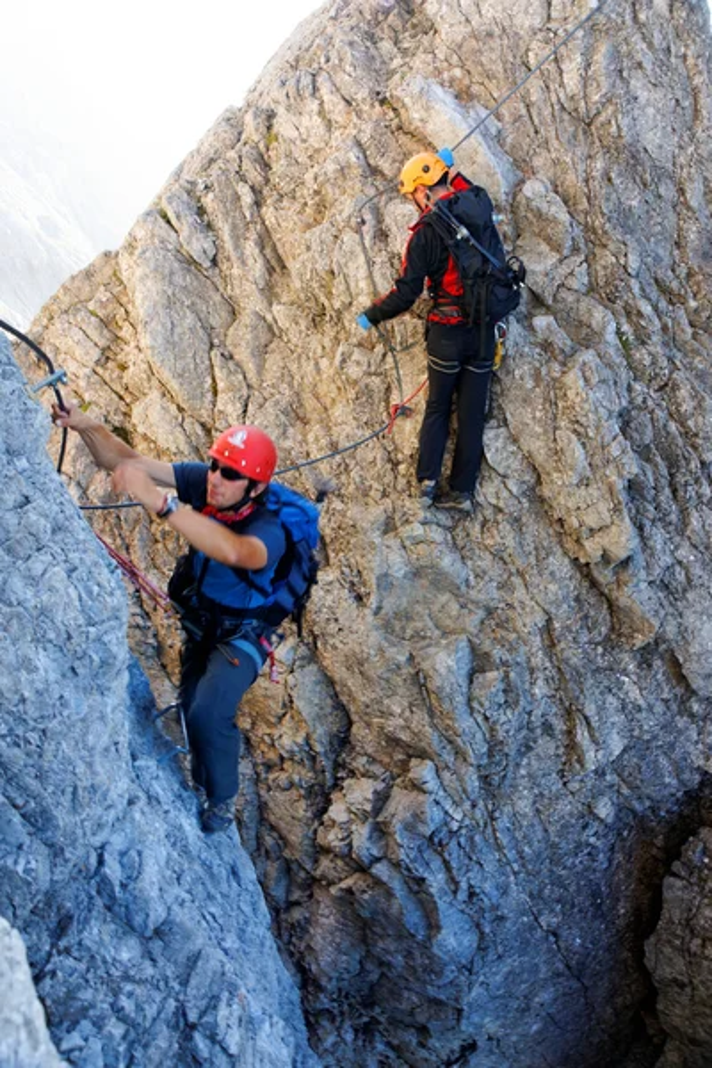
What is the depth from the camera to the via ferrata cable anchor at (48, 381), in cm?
541.0
